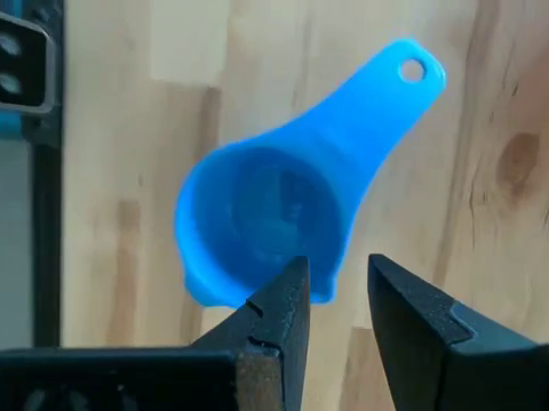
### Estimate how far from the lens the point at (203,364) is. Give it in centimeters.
3.5 centimeters

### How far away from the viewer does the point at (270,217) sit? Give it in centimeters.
17.8 centimeters

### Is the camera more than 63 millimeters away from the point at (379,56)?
yes

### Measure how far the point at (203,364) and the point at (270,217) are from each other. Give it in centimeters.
14.3 centimeters

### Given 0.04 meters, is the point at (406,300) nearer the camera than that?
no

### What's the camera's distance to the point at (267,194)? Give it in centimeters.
17.7 centimeters

